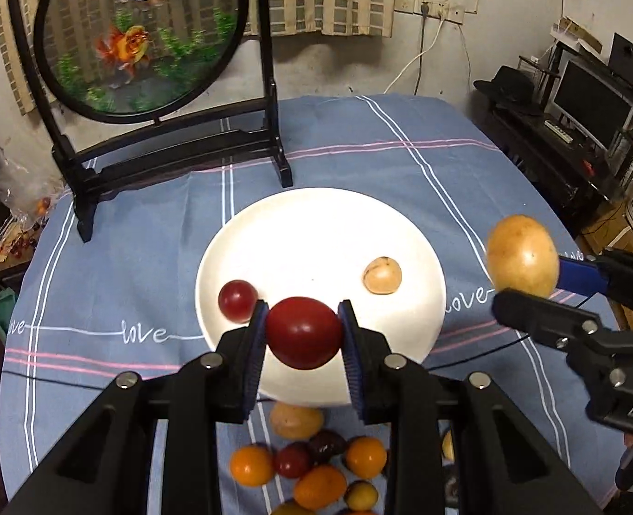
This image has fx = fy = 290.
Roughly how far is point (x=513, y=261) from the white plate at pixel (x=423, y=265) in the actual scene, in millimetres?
Roughly 201 millimetres in a straight line.
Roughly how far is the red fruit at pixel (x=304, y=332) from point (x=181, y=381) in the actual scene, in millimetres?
Roughly 48 millimetres in a straight line.
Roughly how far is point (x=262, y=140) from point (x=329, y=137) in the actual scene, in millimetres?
Roughly 120 millimetres in a straight line.
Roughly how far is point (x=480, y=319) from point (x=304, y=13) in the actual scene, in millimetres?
Roughly 953 millimetres in a straight line.
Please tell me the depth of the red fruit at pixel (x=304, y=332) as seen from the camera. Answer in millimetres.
Maybe 102 millimetres.
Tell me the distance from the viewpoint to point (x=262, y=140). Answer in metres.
Around 0.412 metres.
